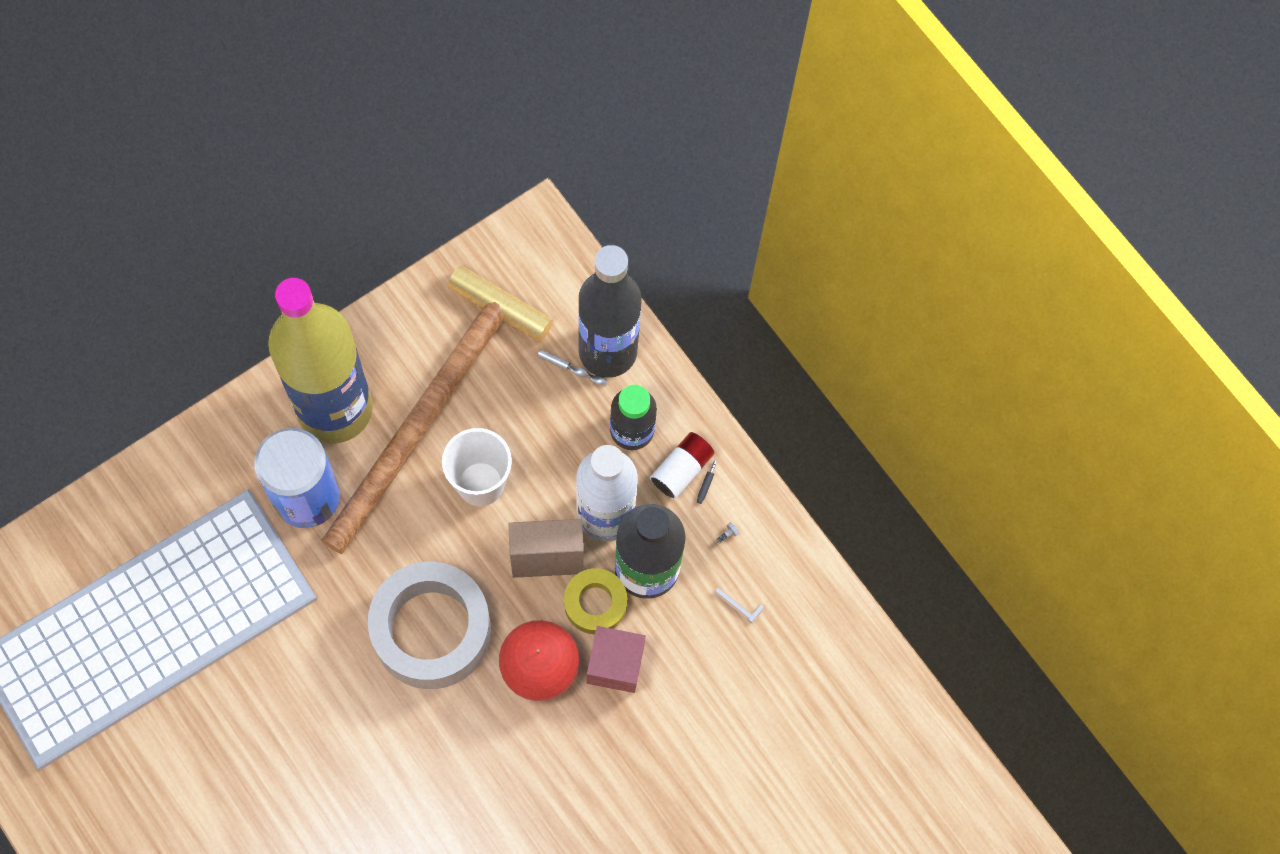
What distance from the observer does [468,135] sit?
3.037m

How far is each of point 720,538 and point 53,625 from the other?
25.38 inches

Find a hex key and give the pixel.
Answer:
(739, 607)

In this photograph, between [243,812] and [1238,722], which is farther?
[1238,722]

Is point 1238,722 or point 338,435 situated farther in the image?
point 1238,722

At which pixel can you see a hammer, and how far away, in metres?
(437, 394), 1.958 metres

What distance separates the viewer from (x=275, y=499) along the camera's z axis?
1.851 metres

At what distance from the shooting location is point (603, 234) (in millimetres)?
2992

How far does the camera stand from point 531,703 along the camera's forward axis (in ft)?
6.203

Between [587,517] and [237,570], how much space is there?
34.3 centimetres

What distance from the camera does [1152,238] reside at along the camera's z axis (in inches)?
118.72

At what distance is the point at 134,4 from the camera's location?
10.141 ft

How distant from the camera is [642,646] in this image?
1.863m

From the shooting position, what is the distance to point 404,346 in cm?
200.0

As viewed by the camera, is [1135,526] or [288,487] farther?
[1135,526]

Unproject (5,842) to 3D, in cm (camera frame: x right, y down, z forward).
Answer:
(-86.2, 56.4, 268.6)

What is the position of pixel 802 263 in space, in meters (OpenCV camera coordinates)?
(0.219, -0.221, 2.668)

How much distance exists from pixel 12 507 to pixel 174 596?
1041 mm

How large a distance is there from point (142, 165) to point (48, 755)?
53.93 inches
